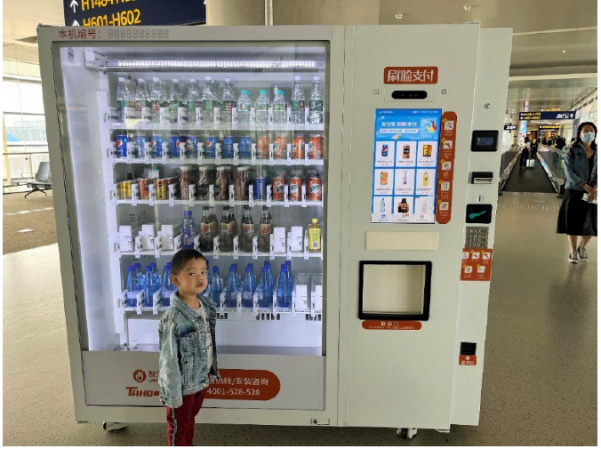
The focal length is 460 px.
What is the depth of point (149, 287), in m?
2.891
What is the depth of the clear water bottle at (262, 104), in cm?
263.7
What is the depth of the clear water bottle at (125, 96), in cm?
266.6
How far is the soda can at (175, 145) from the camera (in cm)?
265.8
